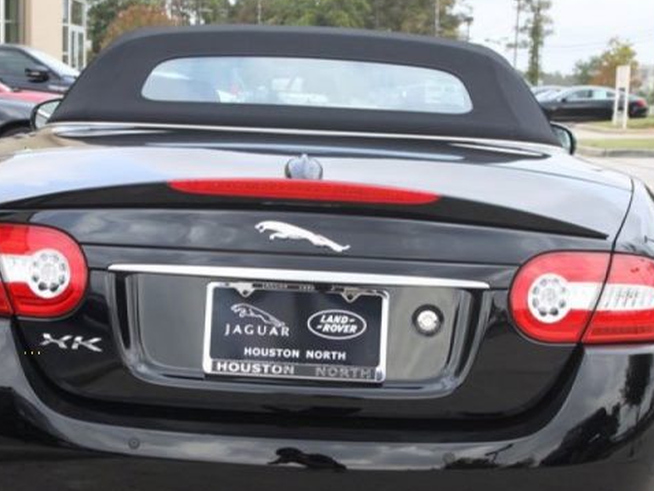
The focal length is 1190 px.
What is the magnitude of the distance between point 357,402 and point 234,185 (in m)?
0.51

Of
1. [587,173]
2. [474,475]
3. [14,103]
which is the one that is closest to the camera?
[474,475]

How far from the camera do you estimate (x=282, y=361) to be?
235 centimetres

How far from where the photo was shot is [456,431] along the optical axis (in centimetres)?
235

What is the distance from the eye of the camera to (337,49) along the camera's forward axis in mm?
3994

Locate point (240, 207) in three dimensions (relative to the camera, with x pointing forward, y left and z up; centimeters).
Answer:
(240, 18, 8)

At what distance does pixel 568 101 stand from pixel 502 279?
48495mm

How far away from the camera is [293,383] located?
234cm

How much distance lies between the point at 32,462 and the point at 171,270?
48cm

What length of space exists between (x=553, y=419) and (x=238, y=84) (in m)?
1.89

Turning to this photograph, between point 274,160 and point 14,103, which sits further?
point 14,103

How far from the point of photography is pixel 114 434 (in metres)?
2.31

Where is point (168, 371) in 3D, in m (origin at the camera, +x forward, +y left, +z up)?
(2.36, 0.32, -0.25)

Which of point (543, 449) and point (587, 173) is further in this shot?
point (587, 173)

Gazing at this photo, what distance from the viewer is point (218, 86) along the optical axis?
151 inches

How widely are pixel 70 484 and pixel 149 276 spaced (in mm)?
442

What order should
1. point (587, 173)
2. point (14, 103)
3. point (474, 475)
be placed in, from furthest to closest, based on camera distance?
point (14, 103) → point (587, 173) → point (474, 475)

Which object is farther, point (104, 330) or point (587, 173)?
point (587, 173)

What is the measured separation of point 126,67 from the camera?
3765 mm

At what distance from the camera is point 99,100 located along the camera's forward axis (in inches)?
144

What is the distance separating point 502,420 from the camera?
2.38m

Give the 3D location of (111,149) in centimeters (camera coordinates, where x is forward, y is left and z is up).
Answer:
(279, 51, 23)

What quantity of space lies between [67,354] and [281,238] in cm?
49
